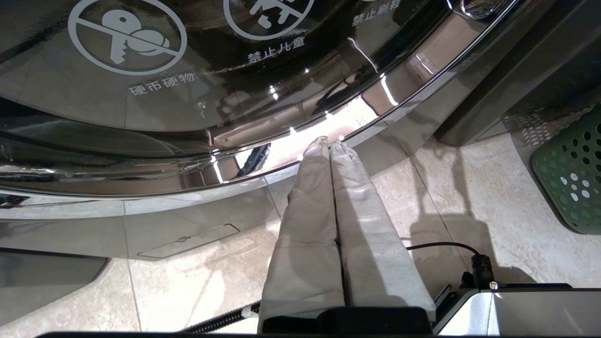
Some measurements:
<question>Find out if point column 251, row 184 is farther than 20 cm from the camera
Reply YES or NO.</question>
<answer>YES</answer>
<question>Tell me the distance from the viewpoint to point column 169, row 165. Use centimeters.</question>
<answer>I'd estimate 27.8 cm.</answer>
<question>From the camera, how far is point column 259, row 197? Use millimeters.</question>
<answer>I'd estimate 459 mm.</answer>
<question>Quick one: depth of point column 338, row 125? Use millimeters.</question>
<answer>329 mm from the camera.</answer>
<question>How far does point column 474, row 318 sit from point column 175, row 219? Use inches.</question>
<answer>About 16.3 in apart.</answer>
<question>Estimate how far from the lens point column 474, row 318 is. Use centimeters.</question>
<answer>The camera is 41.0 cm from point column 474, row 318.</answer>
